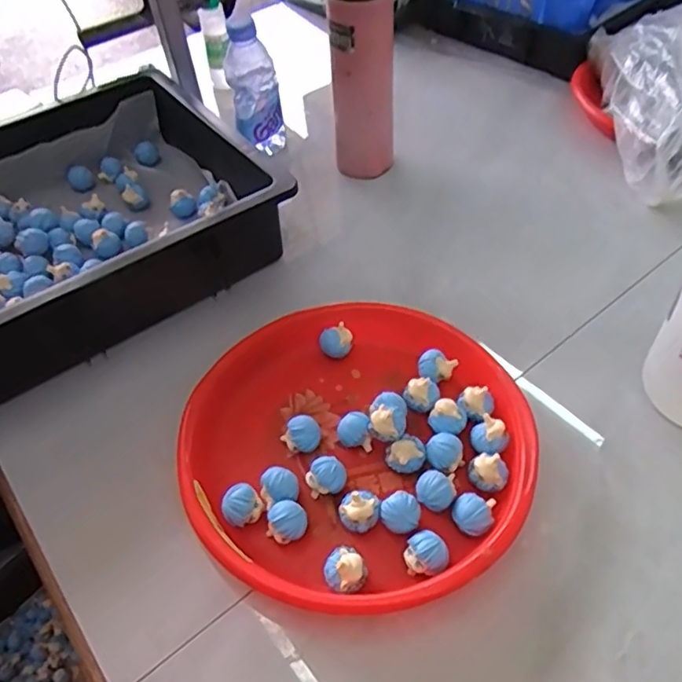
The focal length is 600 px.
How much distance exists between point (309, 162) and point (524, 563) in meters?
0.872

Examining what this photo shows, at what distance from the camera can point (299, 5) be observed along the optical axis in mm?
1047

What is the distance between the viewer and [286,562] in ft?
1.352

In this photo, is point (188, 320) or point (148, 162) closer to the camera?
point (188, 320)

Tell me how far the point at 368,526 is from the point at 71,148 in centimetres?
52.8

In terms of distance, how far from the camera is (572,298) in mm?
556

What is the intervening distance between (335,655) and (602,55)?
719mm

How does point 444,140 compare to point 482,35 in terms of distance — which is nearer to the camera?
point 444,140

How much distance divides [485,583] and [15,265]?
506 mm

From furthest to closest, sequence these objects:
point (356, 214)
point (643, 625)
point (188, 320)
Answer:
point (356, 214) > point (188, 320) > point (643, 625)

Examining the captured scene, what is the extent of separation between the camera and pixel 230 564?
15.53 inches

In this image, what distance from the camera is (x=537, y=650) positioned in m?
0.372

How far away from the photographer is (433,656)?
37.6cm

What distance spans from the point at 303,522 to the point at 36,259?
0.383 m

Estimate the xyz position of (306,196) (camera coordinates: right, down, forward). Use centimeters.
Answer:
(-6.4, -27.0, 112.4)

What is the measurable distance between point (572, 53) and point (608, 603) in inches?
26.59

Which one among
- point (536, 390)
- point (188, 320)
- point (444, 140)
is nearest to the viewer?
point (536, 390)

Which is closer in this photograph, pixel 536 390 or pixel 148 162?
pixel 536 390

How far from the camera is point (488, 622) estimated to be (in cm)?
38.6

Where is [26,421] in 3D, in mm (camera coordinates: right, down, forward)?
(-260, 67, 498)

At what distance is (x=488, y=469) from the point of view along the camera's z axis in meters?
0.425

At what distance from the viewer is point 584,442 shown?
0.464m

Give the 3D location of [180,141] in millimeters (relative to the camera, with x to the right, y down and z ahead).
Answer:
(-201, -250, 752)
